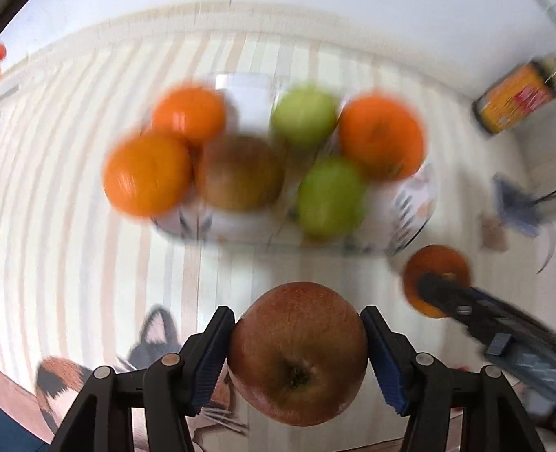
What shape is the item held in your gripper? It is round, roughly like a ball.
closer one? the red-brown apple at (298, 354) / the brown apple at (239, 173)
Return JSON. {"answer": "red-brown apple"}
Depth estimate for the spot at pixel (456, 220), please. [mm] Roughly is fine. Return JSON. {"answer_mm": 256}
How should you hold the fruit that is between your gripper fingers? Gently but securely, to avoid bruising it.
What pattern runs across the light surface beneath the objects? The light surface has thin stripes running along it.
